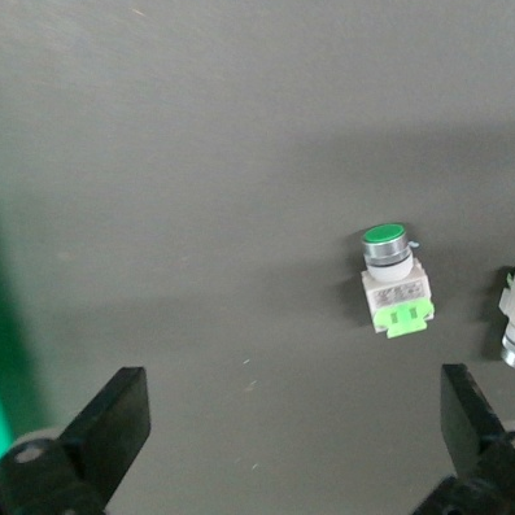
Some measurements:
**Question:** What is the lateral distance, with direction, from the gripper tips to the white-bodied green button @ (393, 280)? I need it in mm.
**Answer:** It's 48 mm right.

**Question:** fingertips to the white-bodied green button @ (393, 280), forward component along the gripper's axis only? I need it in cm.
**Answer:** 13.0 cm more.

